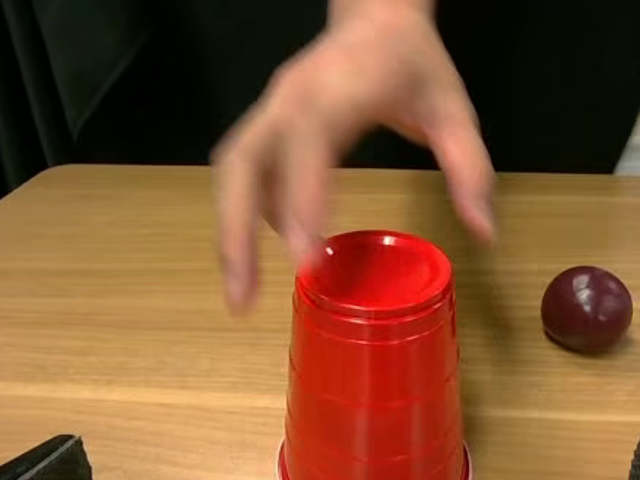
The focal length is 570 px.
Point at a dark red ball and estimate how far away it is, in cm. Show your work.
Location: (586, 302)
Edges: (541, 309), (631, 309)
Size in pixels = 631 - 541 = 90 px
Real size: about 5.1 cm
Distance = focal length * real size / size in pixels = 570 * 5.1 / 90 = 32.3 cm
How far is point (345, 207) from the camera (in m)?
0.539
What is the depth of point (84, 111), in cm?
65.9
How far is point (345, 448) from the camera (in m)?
0.229
